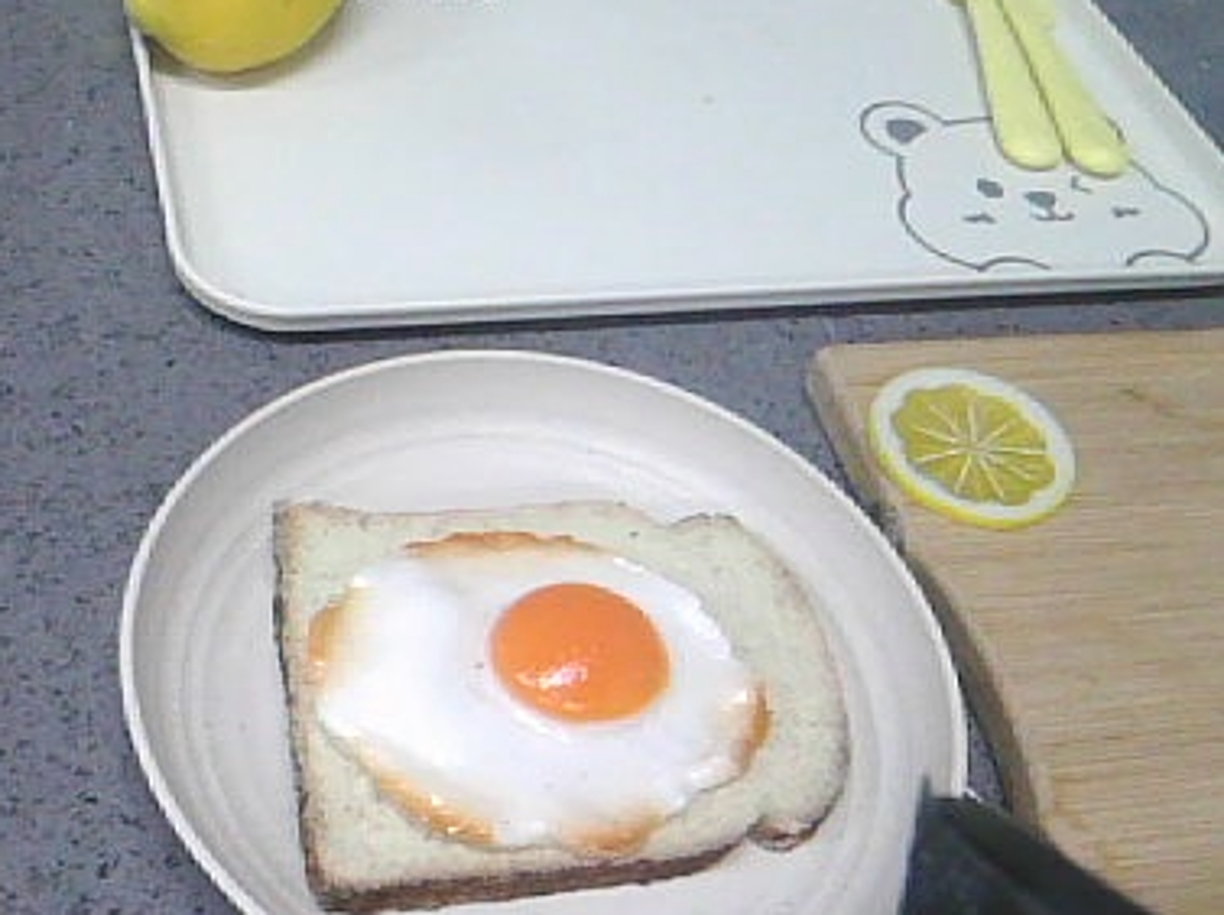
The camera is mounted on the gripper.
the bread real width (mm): 134
